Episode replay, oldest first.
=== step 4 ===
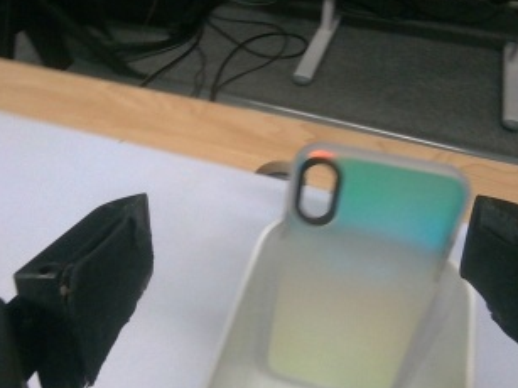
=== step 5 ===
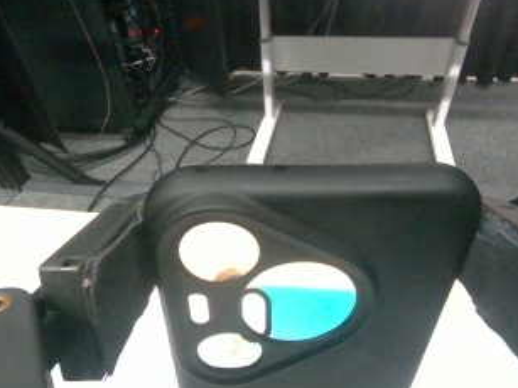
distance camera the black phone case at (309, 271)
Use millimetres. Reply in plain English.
Approximately 86 mm.

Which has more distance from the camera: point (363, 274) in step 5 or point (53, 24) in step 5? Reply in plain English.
Point (53, 24) in step 5 is further away.

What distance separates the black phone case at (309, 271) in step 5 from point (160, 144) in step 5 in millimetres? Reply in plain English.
Best guess: 1637 mm.

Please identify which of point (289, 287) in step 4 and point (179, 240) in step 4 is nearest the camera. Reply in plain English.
It looks like point (289, 287) in step 4 is nearer.

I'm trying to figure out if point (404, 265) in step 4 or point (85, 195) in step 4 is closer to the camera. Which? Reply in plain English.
Going with point (404, 265) in step 4.

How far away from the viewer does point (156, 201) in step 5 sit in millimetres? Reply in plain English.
It's 81 mm away.

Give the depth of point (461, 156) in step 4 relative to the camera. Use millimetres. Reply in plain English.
It's 348 mm away.

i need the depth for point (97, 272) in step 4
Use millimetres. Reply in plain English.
Roughly 70 mm from the viewpoint.

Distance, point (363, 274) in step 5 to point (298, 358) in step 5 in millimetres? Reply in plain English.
~31 mm

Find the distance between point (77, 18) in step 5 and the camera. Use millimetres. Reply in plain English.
The camera is 1177 mm from point (77, 18) in step 5.

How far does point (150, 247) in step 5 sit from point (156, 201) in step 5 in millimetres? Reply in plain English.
Somewhere around 12 mm.

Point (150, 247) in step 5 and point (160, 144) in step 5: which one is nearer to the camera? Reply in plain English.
I'd say point (150, 247) in step 5.

